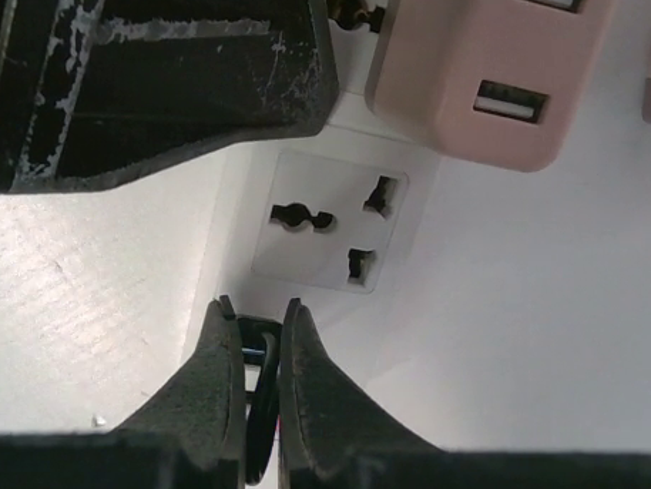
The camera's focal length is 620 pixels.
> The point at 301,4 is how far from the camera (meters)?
0.109 meters
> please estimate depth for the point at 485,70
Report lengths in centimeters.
10.1 centimeters
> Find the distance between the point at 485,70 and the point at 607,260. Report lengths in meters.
0.139 meters
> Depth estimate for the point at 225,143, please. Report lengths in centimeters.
11.4 centimeters
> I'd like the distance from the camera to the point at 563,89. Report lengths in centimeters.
10.5 centimeters
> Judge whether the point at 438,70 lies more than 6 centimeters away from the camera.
Yes
